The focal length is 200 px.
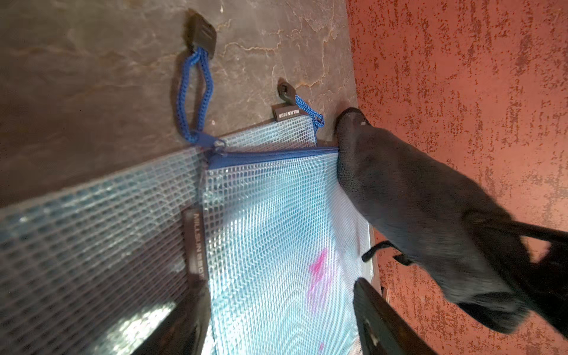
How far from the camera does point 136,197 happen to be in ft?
0.25

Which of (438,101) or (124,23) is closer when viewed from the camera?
(124,23)

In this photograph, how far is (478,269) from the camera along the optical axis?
0.570 ft

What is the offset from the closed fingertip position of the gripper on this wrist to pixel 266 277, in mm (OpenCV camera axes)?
(-11, 15, 41)

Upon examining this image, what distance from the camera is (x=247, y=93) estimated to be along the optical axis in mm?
128

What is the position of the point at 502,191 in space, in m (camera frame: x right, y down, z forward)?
(0.390, 0.026, 0.351)

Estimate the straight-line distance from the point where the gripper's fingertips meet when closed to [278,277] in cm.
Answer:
5.5

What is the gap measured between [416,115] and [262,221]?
385 mm

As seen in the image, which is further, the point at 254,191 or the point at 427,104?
the point at 427,104

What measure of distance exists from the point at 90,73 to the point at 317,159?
0.569 feet

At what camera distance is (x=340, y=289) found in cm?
25.0

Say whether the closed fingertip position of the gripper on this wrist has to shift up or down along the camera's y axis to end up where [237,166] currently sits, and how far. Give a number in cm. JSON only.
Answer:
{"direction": "up", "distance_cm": 5.6}

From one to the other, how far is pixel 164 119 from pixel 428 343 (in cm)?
79.1

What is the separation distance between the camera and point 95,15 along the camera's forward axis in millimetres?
69

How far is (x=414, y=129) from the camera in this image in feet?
1.26

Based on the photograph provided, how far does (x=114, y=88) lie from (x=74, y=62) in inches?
0.45

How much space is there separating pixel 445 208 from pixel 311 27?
0.726 feet

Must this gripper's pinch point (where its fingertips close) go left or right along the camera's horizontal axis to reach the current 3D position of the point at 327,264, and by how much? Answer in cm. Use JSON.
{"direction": "right", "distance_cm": 4.9}

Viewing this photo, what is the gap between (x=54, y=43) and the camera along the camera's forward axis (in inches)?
2.40

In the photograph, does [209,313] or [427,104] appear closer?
[209,313]

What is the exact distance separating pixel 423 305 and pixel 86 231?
27.01 inches

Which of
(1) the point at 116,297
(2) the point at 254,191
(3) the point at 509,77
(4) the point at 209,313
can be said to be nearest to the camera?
(1) the point at 116,297

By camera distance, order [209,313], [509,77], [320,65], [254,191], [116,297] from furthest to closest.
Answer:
[509,77]
[320,65]
[254,191]
[209,313]
[116,297]

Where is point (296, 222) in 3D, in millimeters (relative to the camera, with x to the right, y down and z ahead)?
(12, 37, 169)

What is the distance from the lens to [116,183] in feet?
0.24

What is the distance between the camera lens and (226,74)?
116mm

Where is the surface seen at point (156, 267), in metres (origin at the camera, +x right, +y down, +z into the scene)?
(-0.051, 0.035, 0.081)
